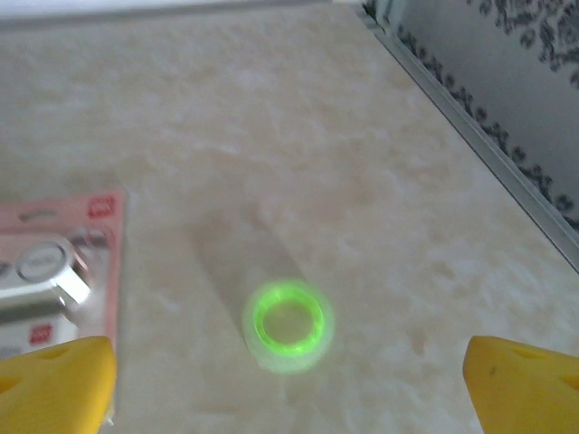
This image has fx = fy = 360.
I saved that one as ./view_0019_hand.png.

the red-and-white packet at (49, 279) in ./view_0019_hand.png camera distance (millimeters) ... 166
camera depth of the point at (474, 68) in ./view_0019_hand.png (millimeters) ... 353
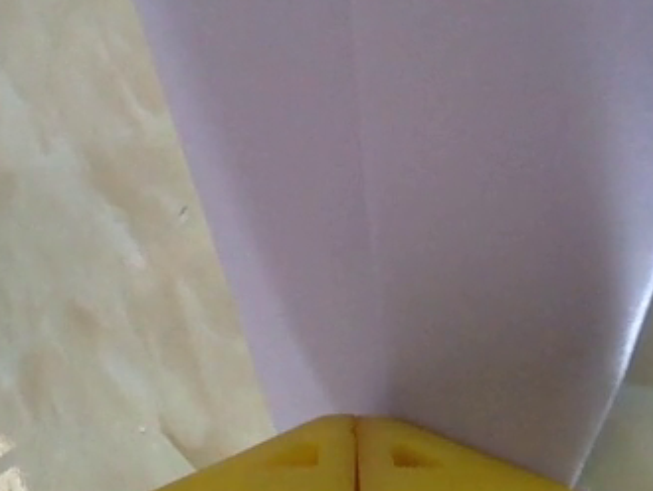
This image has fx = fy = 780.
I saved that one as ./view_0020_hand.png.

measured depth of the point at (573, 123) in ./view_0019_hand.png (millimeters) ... 271
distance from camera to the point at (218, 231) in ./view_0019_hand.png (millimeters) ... 221
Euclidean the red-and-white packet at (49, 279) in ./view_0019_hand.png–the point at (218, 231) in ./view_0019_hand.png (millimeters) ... 91
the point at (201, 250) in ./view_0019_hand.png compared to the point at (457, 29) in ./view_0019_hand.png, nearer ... point at (201, 250) in ./view_0019_hand.png
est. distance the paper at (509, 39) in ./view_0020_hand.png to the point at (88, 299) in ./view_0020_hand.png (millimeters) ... 98
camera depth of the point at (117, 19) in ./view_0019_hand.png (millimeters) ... 373
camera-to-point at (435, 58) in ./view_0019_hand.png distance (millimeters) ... 402
